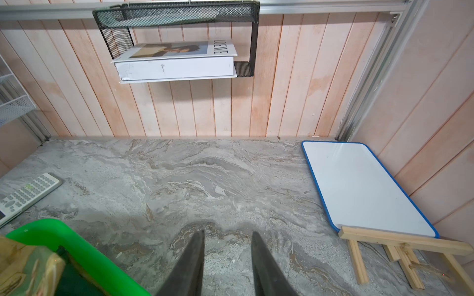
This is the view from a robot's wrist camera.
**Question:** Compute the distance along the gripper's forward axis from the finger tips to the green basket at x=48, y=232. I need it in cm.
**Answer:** It's 13.5cm.

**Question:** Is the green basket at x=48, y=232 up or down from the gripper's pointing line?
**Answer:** Go down.

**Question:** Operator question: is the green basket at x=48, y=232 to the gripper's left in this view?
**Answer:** yep

